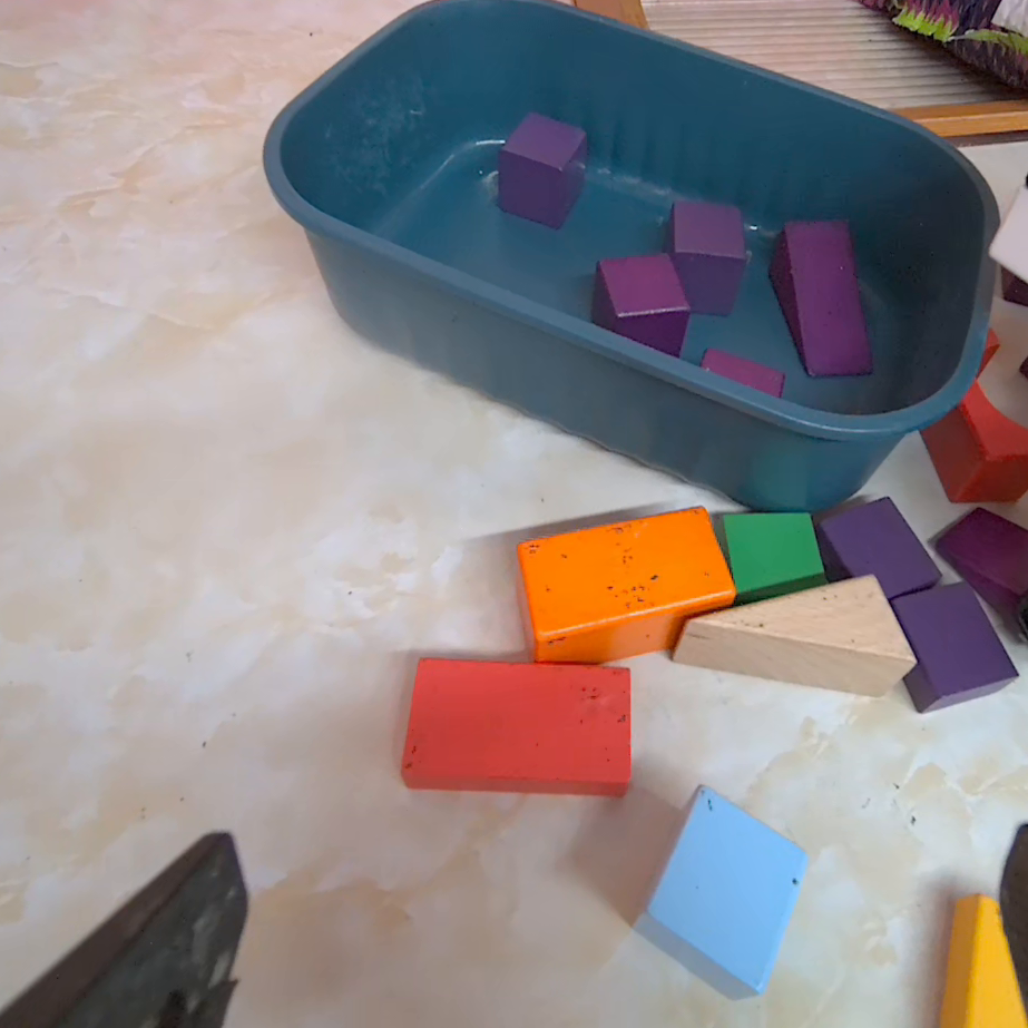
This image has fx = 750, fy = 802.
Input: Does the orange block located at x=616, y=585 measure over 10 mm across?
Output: Yes.
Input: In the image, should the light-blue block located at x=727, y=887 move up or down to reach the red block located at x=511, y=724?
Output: Up.
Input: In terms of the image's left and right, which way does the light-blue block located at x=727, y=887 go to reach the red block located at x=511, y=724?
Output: Left.
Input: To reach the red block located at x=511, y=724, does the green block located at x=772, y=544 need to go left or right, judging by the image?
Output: Left.
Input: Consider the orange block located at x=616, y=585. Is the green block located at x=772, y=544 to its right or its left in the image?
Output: Right.
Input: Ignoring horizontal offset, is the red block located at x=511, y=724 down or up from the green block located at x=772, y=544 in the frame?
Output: Down.
